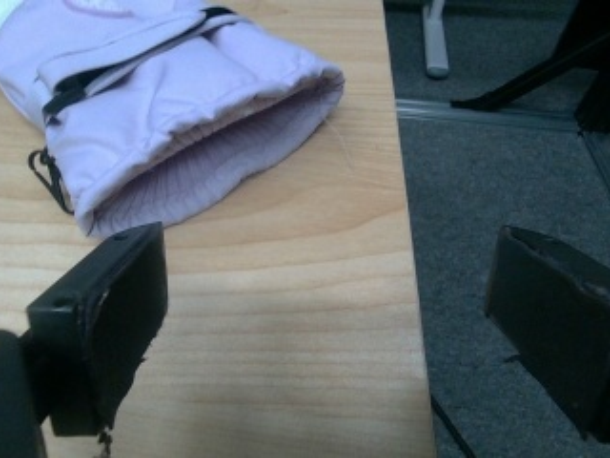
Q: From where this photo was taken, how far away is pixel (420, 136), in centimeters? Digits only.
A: 117.7
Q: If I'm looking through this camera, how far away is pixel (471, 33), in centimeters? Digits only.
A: 157.6
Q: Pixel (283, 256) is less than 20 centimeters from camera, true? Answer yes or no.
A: yes
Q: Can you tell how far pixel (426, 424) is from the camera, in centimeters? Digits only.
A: 11.1
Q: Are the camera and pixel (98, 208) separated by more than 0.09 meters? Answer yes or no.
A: yes
